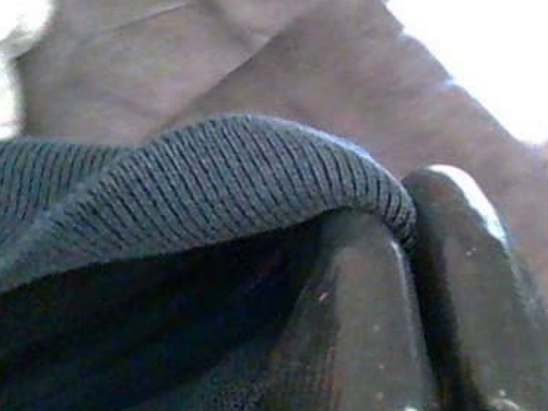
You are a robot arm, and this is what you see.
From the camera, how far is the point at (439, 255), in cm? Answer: Approx. 7.2 centimeters
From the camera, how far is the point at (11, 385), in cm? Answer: Approx. 10.9 centimeters
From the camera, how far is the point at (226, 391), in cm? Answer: Approx. 10.0 centimeters
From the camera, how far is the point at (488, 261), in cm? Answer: Approx. 6.7 centimeters
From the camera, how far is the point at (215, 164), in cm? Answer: Approx. 7.9 centimeters
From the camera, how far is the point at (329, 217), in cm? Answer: Approx. 8.1 centimeters
